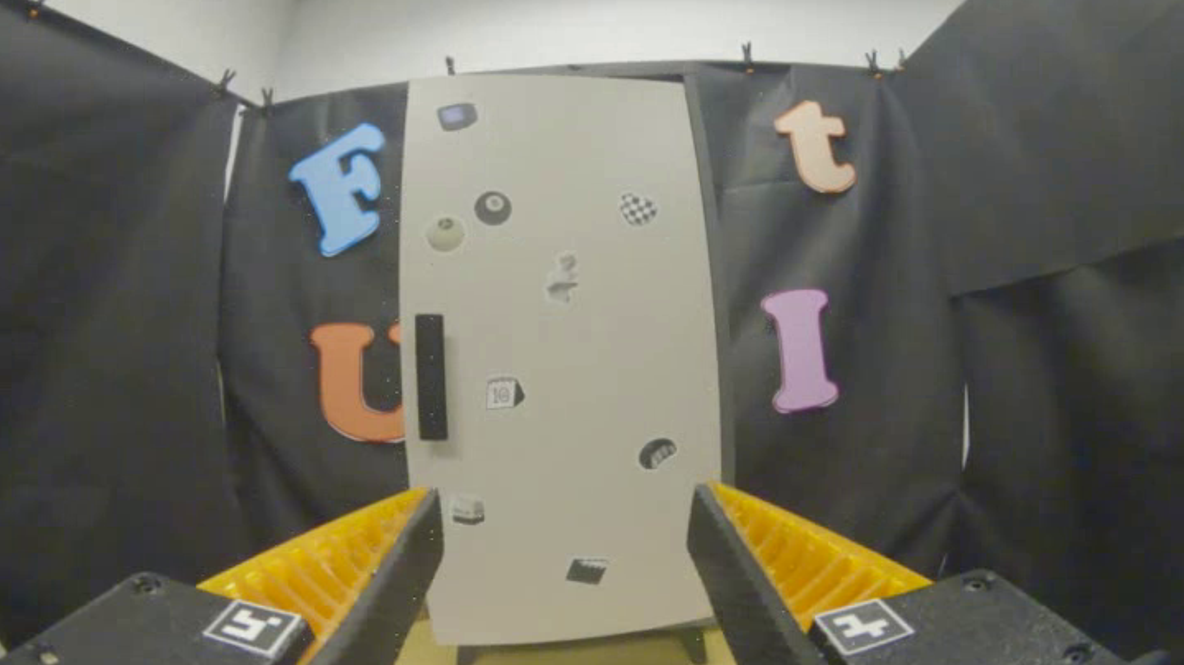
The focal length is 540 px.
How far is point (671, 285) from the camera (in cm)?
64.9
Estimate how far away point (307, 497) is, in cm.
120.7
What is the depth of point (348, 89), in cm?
143.9
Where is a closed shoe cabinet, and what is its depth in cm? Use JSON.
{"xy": [562, 341], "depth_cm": 63.0}
